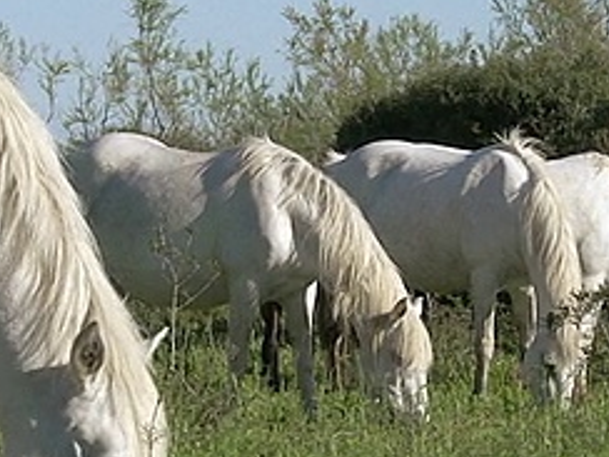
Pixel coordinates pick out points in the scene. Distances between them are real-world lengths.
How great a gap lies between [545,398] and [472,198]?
3.20 metres

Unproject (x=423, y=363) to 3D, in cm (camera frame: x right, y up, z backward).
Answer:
(72, -82, -1354)

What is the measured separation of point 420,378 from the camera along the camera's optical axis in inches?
533

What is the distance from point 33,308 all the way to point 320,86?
1148 inches

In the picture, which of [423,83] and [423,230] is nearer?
[423,230]

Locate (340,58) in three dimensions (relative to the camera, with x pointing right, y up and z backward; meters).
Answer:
(0.58, 2.73, -35.73)

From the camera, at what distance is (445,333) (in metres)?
18.1

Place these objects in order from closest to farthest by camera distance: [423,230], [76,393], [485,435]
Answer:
1. [76,393]
2. [485,435]
3. [423,230]

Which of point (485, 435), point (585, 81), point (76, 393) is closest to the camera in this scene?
point (76, 393)

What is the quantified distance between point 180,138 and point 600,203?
946 centimetres

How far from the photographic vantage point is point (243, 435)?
10.4 metres

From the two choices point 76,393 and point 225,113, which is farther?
point 225,113

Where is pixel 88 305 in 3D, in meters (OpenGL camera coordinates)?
(-0.61, -0.22, -6.27)

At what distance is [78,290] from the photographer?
6246 millimetres

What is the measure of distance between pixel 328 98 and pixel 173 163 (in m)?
19.1

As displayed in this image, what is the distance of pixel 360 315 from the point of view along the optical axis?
13.7 meters

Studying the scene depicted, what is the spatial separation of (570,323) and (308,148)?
14982 millimetres

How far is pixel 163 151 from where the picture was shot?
621 inches

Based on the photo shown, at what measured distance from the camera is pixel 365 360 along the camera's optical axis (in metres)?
13.6

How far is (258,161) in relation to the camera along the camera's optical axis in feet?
48.1

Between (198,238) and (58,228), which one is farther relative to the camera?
(198,238)

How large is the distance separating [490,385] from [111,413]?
9682 millimetres

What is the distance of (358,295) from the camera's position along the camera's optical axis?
1384 cm
